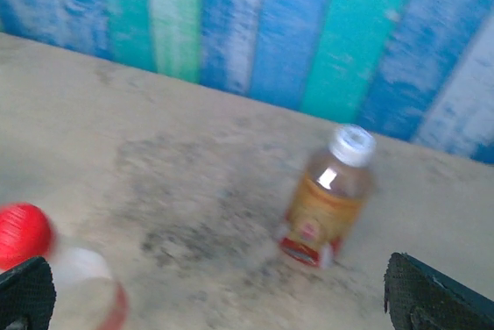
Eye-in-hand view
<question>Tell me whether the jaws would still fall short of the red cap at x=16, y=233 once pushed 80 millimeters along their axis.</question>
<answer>Nope.</answer>
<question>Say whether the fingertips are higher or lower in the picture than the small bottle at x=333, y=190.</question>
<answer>Lower.</answer>
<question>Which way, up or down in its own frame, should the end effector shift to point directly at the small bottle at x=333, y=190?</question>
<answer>Down.</answer>
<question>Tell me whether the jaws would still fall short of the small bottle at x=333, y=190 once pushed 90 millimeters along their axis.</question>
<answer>Yep.</answer>
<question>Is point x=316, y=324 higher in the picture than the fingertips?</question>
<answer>Nope.</answer>
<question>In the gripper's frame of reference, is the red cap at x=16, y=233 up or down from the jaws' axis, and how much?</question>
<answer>Down by 27 millimeters.</answer>
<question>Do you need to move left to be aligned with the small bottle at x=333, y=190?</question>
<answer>Nope.</answer>
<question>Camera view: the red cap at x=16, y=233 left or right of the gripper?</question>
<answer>Left.</answer>
